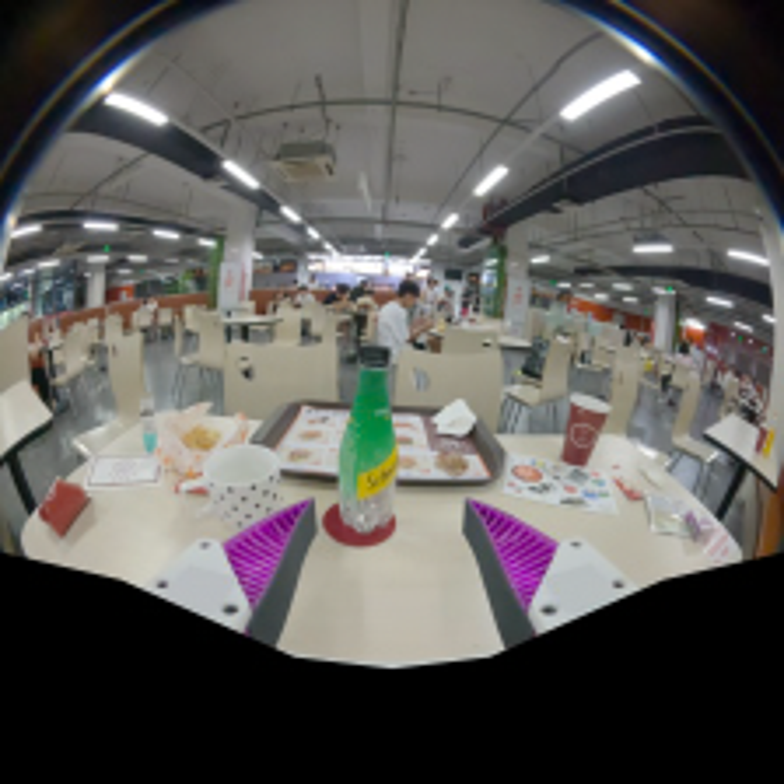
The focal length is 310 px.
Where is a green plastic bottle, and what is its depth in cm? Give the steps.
Position in the image: (369, 439)
Edge pixels: (341, 439), (393, 439)
Apparent span = 393 - 341 = 52 px
Actual span ~ 4.9 cm
Depth = focal length * actual span / apparent span = 310 * 4.9 / 52 = 29.2 cm
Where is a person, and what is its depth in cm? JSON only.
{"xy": [393, 327], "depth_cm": 252.5}
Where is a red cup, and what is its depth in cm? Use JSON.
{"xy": [582, 435], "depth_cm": 48.8}
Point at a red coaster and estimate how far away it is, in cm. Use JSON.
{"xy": [358, 537], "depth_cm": 32.0}
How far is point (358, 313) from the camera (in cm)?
445.2
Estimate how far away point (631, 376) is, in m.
1.313
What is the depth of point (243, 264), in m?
5.422
